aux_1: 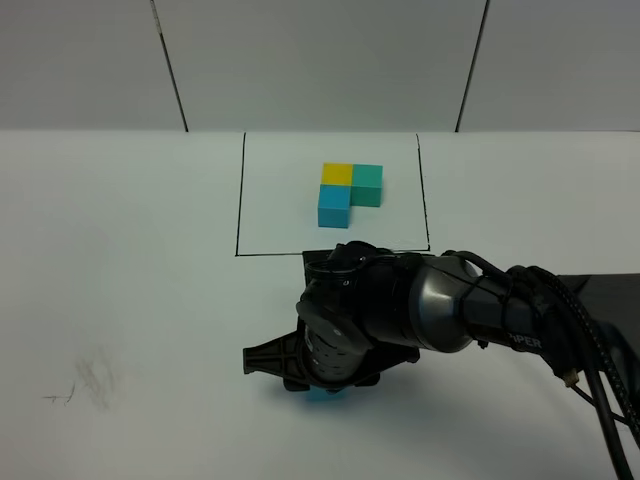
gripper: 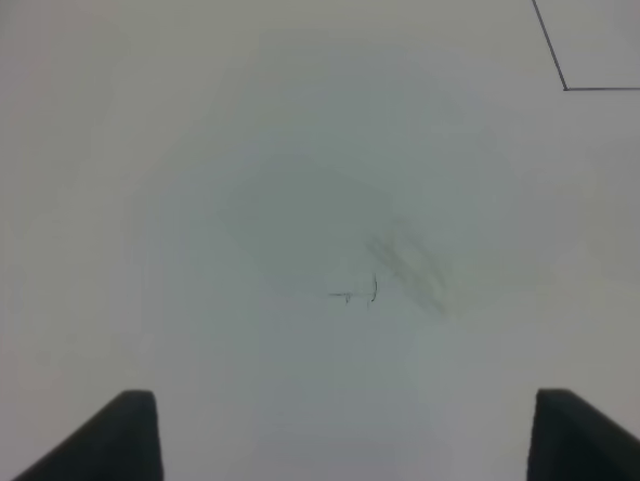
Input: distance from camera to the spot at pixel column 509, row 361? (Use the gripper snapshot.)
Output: 37.6 centimeters.
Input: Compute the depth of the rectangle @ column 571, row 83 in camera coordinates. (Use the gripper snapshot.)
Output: 50.9 centimeters.
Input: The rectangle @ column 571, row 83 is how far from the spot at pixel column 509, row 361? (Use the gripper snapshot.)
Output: 24.7 centimeters.
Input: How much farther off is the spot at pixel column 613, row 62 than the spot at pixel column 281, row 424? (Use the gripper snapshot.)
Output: 17.1 centimeters.
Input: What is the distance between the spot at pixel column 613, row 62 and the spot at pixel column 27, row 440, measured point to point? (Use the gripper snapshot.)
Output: 49.0 centimeters.
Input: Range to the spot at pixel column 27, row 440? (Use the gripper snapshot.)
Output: 34.9 centimeters.
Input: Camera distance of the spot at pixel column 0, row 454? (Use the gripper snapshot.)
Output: 34.5 centimeters.
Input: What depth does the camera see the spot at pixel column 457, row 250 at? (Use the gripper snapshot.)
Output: 41.8 centimeters.
